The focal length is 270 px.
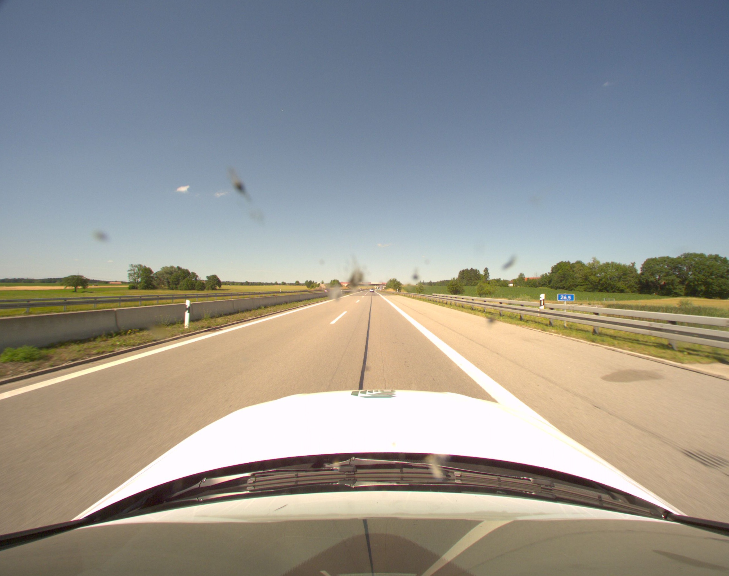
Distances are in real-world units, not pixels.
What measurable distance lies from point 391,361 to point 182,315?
32.7ft

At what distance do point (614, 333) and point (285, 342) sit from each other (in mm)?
9887

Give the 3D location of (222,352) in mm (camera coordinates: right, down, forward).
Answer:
(-3568, 1593, 6632)

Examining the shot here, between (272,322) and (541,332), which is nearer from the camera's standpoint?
(541,332)

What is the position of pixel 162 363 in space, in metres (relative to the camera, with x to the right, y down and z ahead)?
(-4.33, 1.59, 5.70)

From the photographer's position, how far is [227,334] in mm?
9407

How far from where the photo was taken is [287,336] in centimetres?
879

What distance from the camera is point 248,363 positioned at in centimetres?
554

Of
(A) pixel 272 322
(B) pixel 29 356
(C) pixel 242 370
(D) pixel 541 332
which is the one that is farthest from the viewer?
(A) pixel 272 322

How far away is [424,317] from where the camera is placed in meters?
13.9

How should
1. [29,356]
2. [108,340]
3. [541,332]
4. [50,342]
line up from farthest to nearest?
1. [541,332]
2. [108,340]
3. [50,342]
4. [29,356]

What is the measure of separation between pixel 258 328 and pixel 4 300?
57.4ft

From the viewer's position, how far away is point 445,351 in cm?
658

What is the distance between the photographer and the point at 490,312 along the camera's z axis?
1644 centimetres

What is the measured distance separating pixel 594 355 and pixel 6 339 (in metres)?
12.7

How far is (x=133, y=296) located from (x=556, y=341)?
1219 inches

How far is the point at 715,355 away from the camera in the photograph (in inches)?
204

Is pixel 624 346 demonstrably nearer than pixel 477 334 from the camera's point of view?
Yes

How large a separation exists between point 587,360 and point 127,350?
10.9 m

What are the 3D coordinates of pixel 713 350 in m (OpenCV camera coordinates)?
(7.12, 1.30, 5.65)

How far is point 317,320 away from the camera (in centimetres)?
1310

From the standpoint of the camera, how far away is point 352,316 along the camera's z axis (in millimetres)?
14604

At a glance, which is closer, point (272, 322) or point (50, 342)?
point (50, 342)
